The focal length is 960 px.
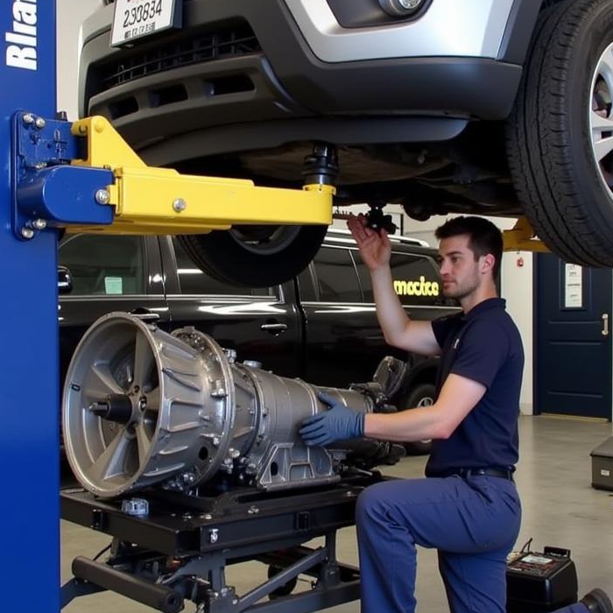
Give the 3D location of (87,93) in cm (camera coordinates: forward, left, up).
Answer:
(264, 60, 59)

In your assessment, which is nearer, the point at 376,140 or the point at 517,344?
the point at 376,140

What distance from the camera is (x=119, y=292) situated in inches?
200

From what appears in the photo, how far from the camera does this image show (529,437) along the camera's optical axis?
793 cm

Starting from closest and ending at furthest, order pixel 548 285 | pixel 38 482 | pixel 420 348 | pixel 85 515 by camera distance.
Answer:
1. pixel 38 482
2. pixel 85 515
3. pixel 420 348
4. pixel 548 285

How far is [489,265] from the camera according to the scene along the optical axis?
2800mm

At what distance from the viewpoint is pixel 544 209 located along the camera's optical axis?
7.14 ft

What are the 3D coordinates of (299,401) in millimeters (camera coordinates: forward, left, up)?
(2664, 18, -265)

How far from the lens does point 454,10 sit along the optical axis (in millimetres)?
1997

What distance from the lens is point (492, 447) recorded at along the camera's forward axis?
2670mm

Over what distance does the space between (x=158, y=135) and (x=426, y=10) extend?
0.80 meters

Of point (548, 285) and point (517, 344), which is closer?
point (517, 344)

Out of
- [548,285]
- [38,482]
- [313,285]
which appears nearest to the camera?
[38,482]

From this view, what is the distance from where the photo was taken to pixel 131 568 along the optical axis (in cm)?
271

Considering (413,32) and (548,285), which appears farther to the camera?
(548,285)

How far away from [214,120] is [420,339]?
1.10m

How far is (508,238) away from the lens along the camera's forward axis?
3959 mm

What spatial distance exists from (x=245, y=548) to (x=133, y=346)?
0.66 meters

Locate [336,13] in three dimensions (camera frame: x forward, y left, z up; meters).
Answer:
(2.05, -0.06, 0.63)

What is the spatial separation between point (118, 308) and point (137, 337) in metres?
2.53

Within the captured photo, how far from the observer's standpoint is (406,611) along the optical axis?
2.59 metres

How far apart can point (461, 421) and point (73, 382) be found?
1.09 m

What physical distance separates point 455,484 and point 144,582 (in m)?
0.87
